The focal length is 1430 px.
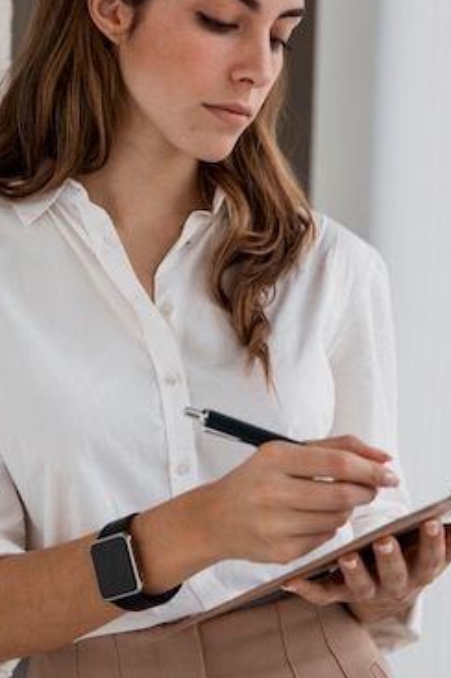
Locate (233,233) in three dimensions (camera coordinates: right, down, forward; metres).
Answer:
(0.01, -0.12, 1.65)

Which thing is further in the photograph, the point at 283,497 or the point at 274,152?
the point at 274,152

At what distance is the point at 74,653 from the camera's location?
149cm

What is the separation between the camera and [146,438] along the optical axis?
153 cm

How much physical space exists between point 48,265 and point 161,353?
0.16m

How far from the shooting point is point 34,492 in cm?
150

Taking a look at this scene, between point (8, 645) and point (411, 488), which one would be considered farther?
point (411, 488)

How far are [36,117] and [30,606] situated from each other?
0.60m

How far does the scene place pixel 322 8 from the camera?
4149 millimetres

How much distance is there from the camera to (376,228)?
4.11 m

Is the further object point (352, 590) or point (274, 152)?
point (274, 152)

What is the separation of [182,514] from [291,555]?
110 mm

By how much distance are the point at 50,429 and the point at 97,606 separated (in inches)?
8.3

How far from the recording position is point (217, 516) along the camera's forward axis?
124 centimetres

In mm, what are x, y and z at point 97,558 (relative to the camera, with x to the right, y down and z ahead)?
(-119, 204, 1320)

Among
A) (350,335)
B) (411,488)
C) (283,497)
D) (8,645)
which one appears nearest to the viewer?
(283,497)

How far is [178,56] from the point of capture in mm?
1564

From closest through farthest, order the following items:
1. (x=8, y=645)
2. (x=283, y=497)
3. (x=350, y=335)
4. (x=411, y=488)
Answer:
(x=283, y=497)
(x=8, y=645)
(x=350, y=335)
(x=411, y=488)

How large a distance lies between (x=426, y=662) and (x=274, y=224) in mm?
1943

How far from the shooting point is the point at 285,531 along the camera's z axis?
120 centimetres

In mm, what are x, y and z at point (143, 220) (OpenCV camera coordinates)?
(-96, -138, 1663)

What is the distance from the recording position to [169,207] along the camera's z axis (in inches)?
66.3

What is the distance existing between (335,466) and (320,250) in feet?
1.95
